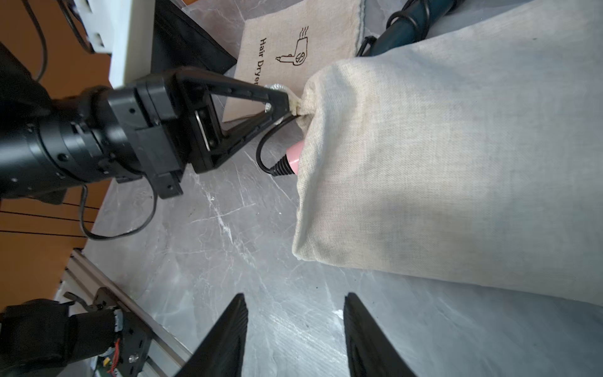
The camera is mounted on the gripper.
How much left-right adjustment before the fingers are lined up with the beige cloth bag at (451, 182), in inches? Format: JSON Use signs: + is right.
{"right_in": 4.3}
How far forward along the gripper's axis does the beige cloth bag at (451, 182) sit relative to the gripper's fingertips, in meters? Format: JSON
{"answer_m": 0.071}
